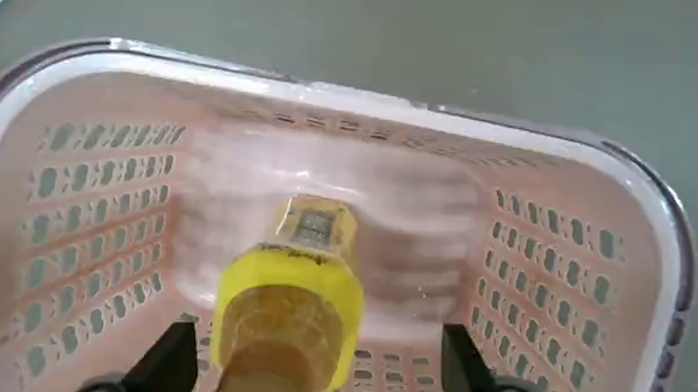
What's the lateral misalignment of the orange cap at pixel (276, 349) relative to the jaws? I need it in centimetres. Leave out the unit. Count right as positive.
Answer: -1.4
